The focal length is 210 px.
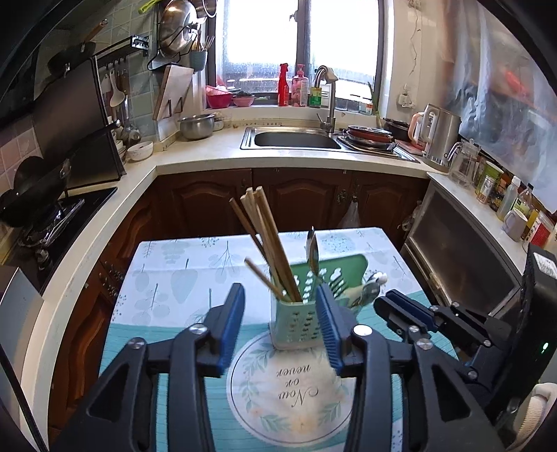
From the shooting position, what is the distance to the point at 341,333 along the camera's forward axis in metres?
0.073

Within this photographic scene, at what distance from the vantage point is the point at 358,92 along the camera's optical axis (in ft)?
3.204

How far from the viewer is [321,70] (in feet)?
2.294

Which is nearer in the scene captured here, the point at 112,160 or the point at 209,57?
the point at 112,160

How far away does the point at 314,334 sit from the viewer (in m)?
0.263

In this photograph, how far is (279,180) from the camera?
2.239ft

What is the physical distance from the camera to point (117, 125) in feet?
1.012

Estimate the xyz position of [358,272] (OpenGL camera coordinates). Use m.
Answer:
(0.106, -0.048, -0.265)

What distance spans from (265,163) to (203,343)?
0.622 meters

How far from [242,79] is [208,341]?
131.5cm

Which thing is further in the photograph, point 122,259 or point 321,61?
point 321,61

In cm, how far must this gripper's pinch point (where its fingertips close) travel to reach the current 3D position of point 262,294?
24.3

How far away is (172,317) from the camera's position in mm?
311

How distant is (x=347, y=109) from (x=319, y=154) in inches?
25.04

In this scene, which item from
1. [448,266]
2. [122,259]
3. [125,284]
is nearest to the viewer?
[125,284]

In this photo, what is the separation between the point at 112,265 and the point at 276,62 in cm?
123.9

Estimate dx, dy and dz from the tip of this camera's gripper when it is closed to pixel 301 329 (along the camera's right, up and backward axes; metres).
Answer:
(0.029, -0.079, -0.113)

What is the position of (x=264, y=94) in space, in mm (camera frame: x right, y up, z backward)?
(-71, 783, -999)

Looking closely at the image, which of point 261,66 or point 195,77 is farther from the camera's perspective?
point 261,66

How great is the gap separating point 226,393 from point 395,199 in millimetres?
844

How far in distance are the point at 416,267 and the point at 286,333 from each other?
0.790 m

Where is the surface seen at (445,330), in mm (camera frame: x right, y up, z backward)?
(167, -94, -148)

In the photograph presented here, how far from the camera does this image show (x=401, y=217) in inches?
32.33

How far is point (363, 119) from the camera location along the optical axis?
1011 millimetres

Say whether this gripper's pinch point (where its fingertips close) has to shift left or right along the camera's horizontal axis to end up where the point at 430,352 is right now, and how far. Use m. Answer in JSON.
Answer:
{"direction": "right", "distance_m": 0.056}

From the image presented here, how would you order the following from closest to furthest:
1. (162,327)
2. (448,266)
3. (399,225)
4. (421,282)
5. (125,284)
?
(162,327) < (125,284) < (448,266) < (421,282) < (399,225)

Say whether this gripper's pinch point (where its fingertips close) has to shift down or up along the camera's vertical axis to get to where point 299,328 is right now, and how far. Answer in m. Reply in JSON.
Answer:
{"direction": "down", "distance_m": 0.077}
